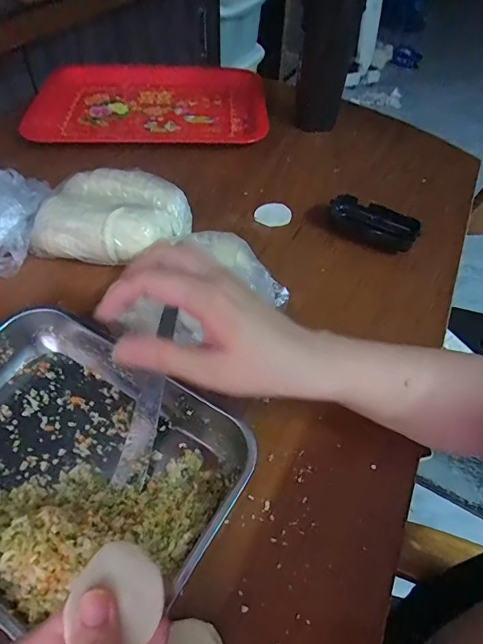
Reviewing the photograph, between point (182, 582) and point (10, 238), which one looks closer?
point (182, 582)

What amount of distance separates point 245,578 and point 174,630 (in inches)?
2.28

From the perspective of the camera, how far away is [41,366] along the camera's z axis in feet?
1.297

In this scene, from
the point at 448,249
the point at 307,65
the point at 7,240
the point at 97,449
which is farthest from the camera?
the point at 307,65

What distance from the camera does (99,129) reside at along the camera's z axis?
0.695 m

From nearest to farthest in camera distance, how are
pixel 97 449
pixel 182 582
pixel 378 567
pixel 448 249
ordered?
1. pixel 182 582
2. pixel 378 567
3. pixel 97 449
4. pixel 448 249

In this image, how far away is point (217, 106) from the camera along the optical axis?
0.757m

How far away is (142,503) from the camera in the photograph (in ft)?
1.006

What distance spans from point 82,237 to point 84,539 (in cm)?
30.2

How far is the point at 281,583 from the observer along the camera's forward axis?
11.66 inches

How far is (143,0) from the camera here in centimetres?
105.0

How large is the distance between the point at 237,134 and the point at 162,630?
2.174 ft

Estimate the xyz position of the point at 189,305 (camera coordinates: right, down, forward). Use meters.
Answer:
(-0.032, -0.010, 0.261)

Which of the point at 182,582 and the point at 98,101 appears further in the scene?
the point at 98,101

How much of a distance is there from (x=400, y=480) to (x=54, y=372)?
314 millimetres

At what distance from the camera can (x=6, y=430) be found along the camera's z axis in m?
0.356

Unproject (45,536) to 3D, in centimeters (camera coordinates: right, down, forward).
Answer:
(-12.2, 13.4, 26.6)

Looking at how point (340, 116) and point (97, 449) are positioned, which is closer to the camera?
point (97, 449)

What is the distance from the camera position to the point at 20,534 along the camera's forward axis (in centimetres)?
27.1

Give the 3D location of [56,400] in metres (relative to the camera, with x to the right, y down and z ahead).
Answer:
(-0.163, 0.069, 0.374)

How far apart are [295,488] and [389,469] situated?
80 mm

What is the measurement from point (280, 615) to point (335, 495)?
9.2cm

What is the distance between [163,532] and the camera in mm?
279
